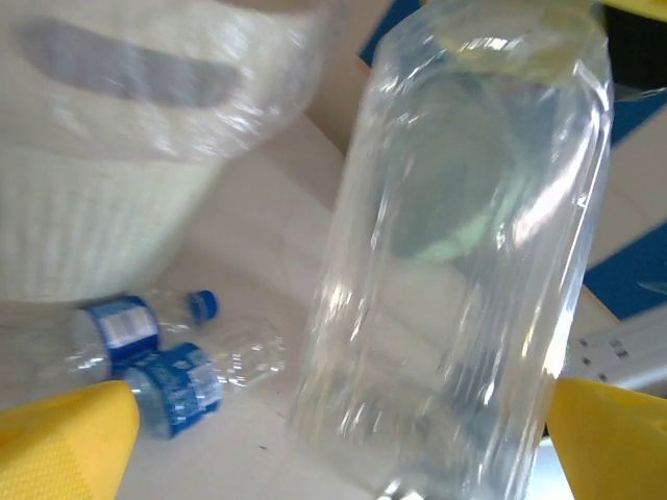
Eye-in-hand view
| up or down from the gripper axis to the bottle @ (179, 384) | Down |
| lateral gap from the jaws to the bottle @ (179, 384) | Left: 0.114 m |
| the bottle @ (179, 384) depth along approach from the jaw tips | 0.154 m |
